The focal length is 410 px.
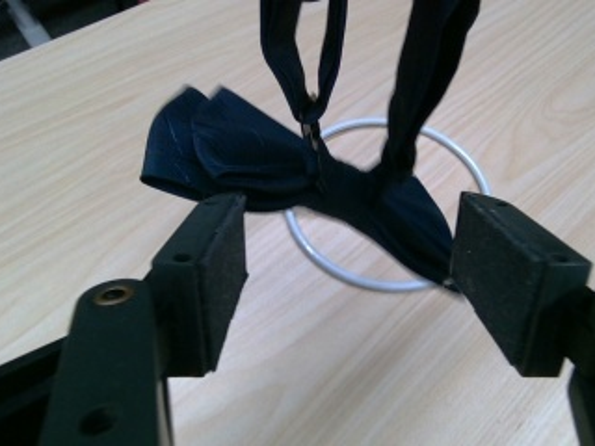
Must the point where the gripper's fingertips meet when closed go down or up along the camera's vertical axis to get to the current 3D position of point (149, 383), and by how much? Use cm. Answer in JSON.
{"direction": "down", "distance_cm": 2.0}

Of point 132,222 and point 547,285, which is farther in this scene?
point 132,222

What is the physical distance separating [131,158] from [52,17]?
1.527 meters

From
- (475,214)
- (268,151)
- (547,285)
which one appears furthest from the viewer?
(268,151)

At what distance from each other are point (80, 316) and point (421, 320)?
19.3 cm

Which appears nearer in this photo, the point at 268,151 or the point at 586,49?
the point at 268,151

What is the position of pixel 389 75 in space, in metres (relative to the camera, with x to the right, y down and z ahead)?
(0.077, -0.123, 0.332)

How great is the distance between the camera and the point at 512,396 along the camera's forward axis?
201 mm

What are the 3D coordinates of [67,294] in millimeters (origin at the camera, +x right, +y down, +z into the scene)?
(-134, 42, 245)

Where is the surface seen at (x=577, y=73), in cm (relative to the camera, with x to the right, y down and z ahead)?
(23.8, -12.7, 32.6)

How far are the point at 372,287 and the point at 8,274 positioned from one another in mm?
219

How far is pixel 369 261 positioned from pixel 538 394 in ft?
0.373

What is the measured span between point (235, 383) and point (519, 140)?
0.258 m

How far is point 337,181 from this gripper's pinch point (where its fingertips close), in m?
0.045

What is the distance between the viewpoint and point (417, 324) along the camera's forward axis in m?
0.223

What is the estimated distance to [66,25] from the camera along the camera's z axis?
143.6 cm

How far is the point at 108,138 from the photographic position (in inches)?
12.12

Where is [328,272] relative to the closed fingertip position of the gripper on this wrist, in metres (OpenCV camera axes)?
(0.002, 0.028, 0.132)

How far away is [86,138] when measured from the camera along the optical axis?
1.013ft

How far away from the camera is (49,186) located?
11.30 inches

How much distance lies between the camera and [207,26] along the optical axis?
37.5 cm

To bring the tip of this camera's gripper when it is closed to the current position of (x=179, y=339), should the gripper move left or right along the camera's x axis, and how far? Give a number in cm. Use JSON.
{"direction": "left", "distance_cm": 4.0}

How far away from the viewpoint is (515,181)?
0.270 metres

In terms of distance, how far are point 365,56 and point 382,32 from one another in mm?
38

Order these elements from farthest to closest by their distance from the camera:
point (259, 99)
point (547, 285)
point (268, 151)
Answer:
point (259, 99) > point (268, 151) > point (547, 285)

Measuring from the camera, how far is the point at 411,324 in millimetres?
224
